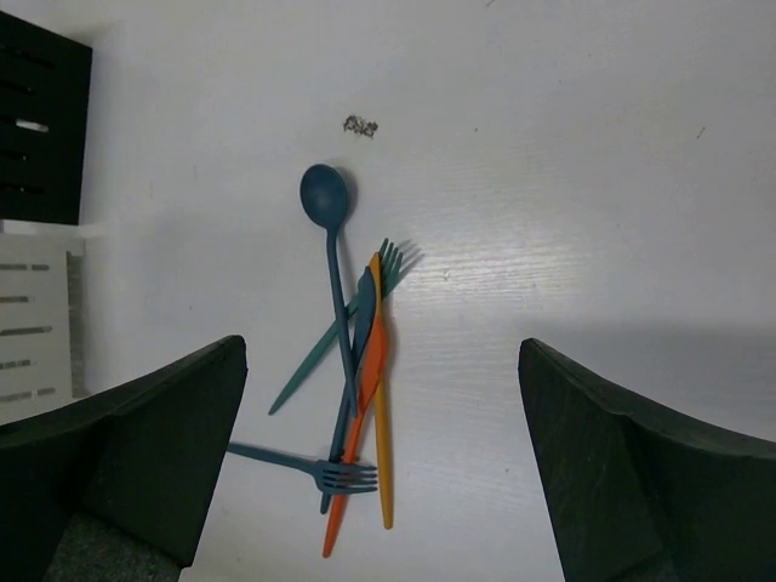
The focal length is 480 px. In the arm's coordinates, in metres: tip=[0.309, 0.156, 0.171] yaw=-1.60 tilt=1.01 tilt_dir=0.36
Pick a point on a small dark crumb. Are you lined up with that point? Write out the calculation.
Small dark crumb: at (354, 124)
Spot straight below the gripper: (524, 326)
Error right in the picture ≈ -0.117 m
Error up in the picture ≈ 0.139 m
Picture right, in the arm's axes = (cos(yaw), sin(yaw)) = (cos(-1.60), sin(-1.60)) = (-0.029, -1.000)
Picture up, in the arm's axes = (-sin(yaw), cos(yaw)) = (1.000, -0.029)
Move = error right × picture right + error up × picture up = -0.117 × (-0.029, -1.000) + 0.139 × (1.000, -0.029) = (0.142, 0.113) m
Target = tip + move = (0.309, 0.156) + (0.142, 0.113) = (0.451, 0.269) m
Length of the move = √(0.142² + 0.113²) = 0.181 m
Lined up (within 0.02 m)? 0.181 ≥ 0.02, so no
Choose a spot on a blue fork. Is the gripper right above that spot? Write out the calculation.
Blue fork: at (335, 479)
Spot straight below the gripper: (524, 326)
Error right in the picture ≈ -0.132 m
Error up in the picture ≈ -0.113 m
Picture right, in the arm's axes = (cos(yaw), sin(yaw)) = (cos(-1.60), sin(-1.60)) = (-0.029, -1.000)
Picture up, in the arm's axes = (-sin(yaw), cos(yaw)) = (1.000, -0.029)
Move = error right × picture right + error up × picture up = -0.132 × (-0.029, -1.000) + (-0.113) × (1.000, -0.029) = (-0.109, 0.135) m
Target = tip + move = (0.309, 0.156) + (-0.109, 0.135) = (0.200, 0.291) m
Length of the move = √((-0.109)² + 0.135²) = 0.174 m
Lined up (within 0.02 m)? 0.174 ≥ 0.02, so no
